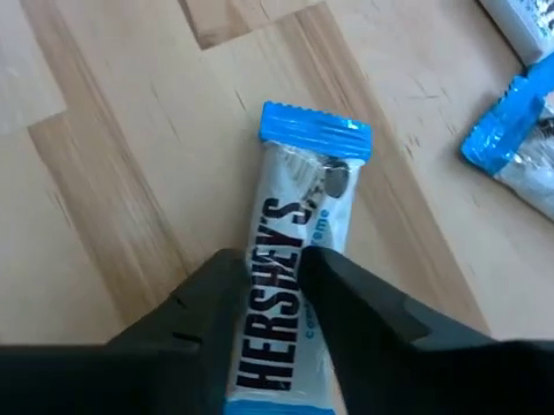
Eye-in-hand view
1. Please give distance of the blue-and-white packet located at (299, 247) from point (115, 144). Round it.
2 in.
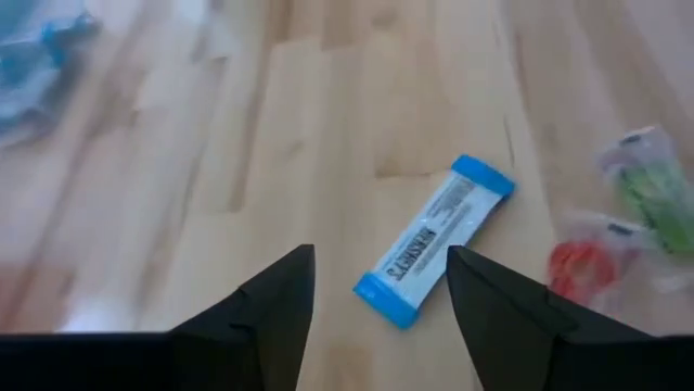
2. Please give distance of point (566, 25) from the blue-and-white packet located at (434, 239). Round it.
7 in.
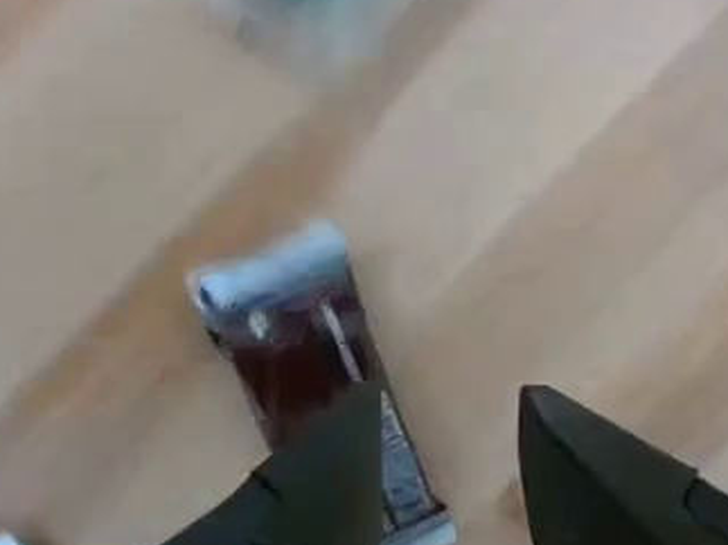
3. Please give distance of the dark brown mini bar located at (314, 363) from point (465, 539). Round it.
2 in.
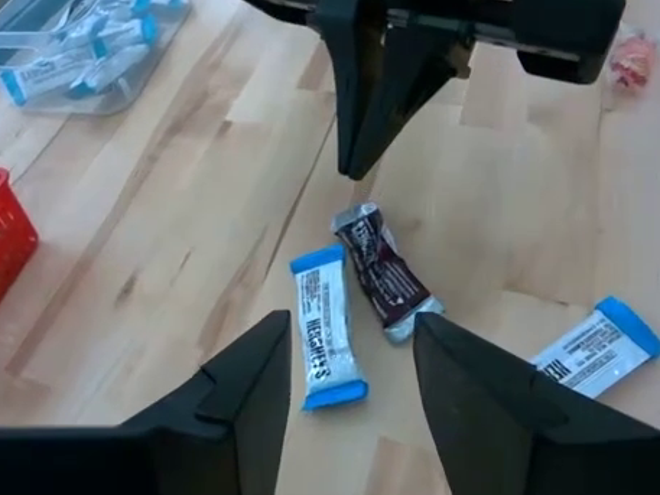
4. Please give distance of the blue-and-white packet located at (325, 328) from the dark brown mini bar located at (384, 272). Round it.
2 in.
